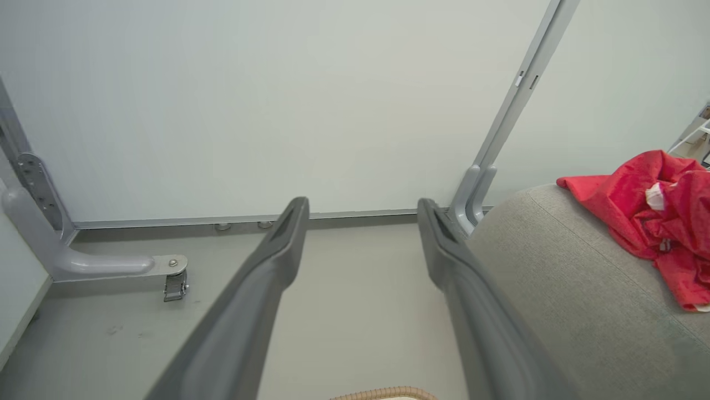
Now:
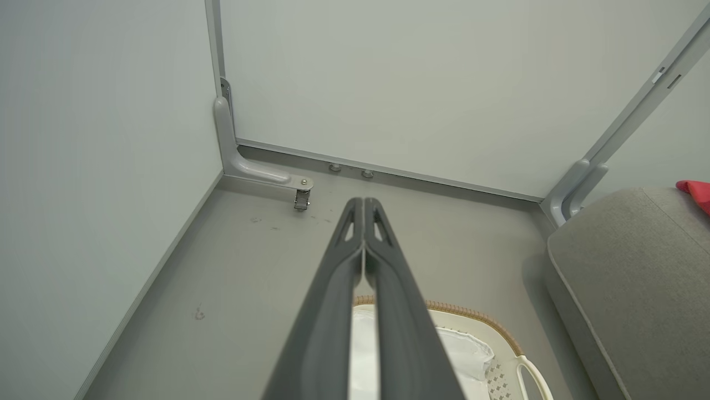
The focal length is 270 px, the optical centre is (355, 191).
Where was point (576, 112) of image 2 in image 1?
[455, 124]
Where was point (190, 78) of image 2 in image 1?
out of view
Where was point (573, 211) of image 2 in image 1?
[477, 214]
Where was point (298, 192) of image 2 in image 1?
[169, 277]
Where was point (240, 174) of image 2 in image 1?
[76, 276]
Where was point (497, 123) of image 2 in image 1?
[385, 148]
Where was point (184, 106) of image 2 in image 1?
out of view
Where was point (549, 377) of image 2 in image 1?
out of view
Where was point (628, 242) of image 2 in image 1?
[529, 253]
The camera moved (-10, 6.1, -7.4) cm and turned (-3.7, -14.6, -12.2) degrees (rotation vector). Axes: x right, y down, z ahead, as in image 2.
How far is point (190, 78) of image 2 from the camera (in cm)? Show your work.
Same point in image 1: out of view, so can't triangulate
Estimated depth ≈ 41.9 cm
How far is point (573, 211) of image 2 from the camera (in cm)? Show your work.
Same point in image 1: (477, 214)
Lens distortion: small
With the camera's turn undone = (477, 214) rotated by (3.7, 14.6, 12.2) degrees = (563, 236)
Disparity in y = 236 - 211 = 25 px
Pixels from centre = 236 - 191 = 45 px
Depth = (focal length · move down - pixels from centre · move ahead) / disparity = (270 · 6.1 - 45 · (-7.4)) / 25 = (1647 - (-333)) / 25 = 1980 / 25 = 79.2 cm
